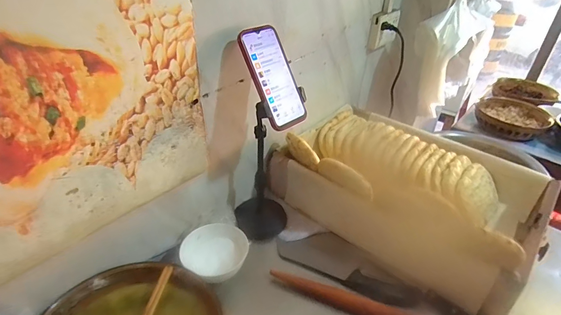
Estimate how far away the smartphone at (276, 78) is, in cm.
57.4
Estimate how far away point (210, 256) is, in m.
0.608
